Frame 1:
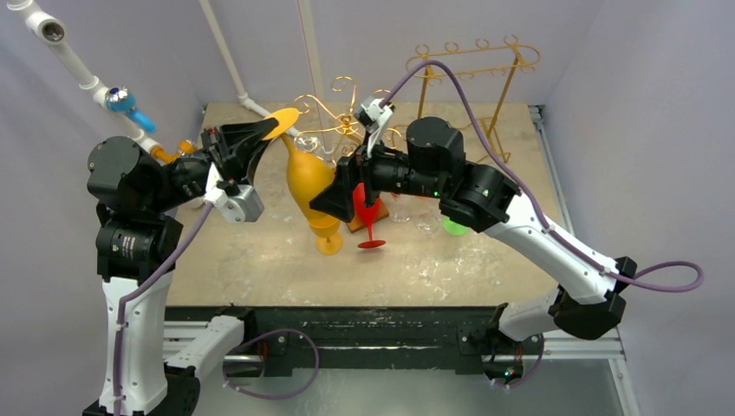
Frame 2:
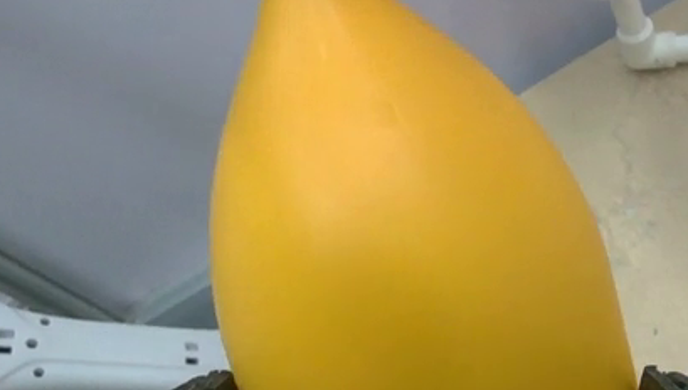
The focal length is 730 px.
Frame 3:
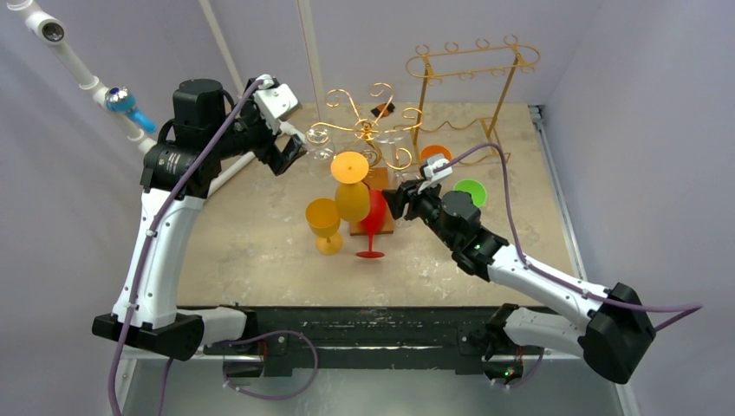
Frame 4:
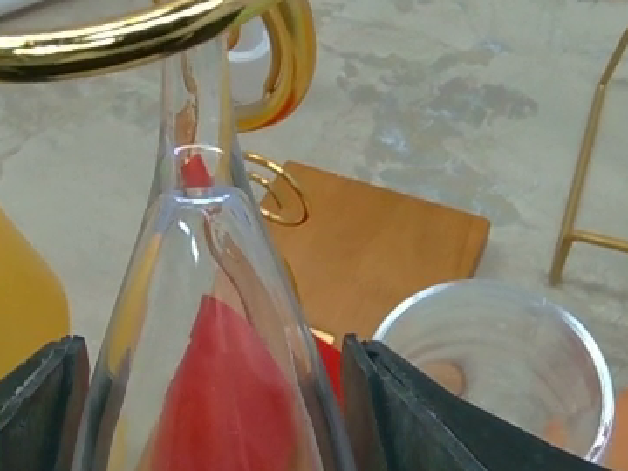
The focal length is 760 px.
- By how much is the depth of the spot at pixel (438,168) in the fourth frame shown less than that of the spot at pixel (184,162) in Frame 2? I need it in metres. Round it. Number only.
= 0.30
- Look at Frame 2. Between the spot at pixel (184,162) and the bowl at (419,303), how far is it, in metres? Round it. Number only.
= 0.67
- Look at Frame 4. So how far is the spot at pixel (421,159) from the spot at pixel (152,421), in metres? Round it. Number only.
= 0.37
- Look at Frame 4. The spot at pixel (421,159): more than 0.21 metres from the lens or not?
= Yes
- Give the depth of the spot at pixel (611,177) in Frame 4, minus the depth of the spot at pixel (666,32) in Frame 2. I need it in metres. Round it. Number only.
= -0.21
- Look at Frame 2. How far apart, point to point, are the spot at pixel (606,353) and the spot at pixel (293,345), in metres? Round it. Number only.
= 0.05
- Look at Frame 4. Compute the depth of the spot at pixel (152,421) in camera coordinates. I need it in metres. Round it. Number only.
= 0.11
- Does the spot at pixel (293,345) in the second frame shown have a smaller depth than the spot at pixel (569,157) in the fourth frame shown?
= Yes
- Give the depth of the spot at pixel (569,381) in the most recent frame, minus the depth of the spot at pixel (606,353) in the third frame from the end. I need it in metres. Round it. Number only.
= 0.07
